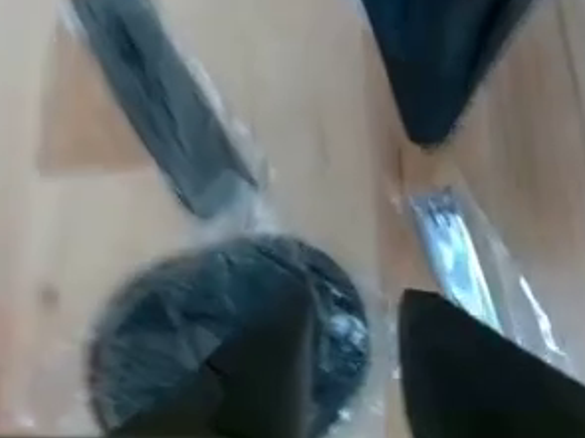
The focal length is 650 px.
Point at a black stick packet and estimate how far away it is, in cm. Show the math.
Position in the image: (163, 90)
Opposite edges: (125, 115), (195, 72)
Size in pixels = √((195 − 125)² + (115 − 72)²) = 82 px
Real size ≈ 3.3 cm
Distance from the camera = focal length × real size ÷ size in pixels = 650 × 3.3 ÷ 82 = 26.2 cm
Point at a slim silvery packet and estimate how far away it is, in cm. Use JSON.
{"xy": [465, 268], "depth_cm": 21.9}
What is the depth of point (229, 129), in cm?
25.0
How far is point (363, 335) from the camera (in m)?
0.215
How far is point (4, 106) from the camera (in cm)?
27.0
